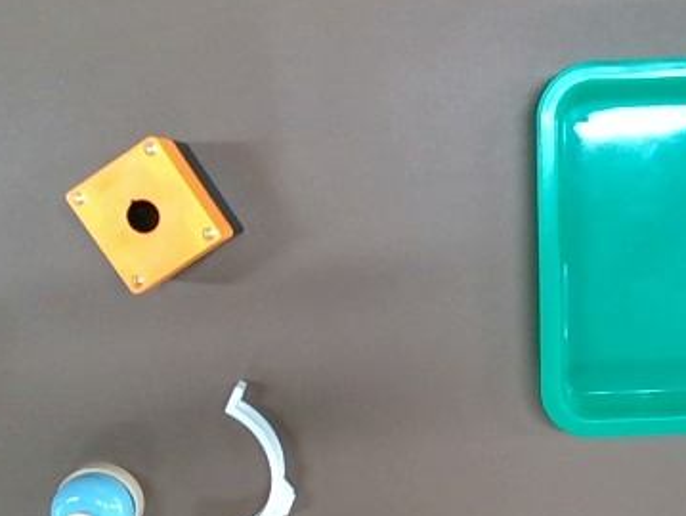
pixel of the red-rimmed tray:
no red-rimmed tray in view
